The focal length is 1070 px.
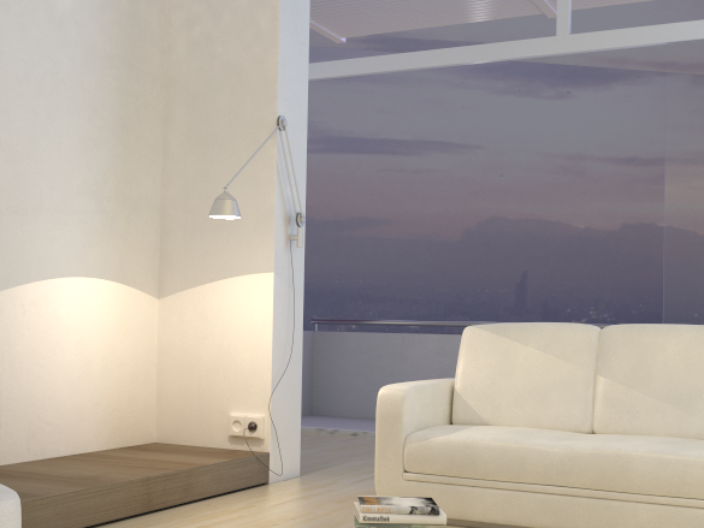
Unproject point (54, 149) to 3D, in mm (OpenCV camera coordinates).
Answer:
(-1406, -543, 4976)

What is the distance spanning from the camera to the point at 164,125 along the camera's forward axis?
5806mm

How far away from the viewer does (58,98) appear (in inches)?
197

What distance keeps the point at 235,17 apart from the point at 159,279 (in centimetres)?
146

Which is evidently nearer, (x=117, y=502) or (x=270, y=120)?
(x=117, y=502)

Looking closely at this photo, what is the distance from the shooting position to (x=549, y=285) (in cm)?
1288

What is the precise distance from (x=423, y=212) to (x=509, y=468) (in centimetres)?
830

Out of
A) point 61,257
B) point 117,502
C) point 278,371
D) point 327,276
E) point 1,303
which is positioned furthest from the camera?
point 327,276

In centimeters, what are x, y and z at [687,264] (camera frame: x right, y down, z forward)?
(218, 0, 719)

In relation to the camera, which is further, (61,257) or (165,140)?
(165,140)

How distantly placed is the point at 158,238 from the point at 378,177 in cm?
680

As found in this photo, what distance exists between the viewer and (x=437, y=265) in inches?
493

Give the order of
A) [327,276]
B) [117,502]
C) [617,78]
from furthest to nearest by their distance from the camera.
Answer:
[617,78] → [327,276] → [117,502]

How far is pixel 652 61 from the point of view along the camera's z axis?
13.9m

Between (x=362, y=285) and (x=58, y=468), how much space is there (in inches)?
309

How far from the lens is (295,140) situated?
5.71 m

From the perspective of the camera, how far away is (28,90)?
481cm

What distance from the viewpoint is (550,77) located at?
1302cm

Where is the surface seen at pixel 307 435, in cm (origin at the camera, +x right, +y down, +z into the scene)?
(-33, 128, 790)

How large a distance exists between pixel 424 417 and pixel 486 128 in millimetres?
8424

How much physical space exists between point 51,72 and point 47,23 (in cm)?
23

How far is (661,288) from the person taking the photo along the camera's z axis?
13291 millimetres

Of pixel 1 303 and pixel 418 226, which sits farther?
pixel 418 226
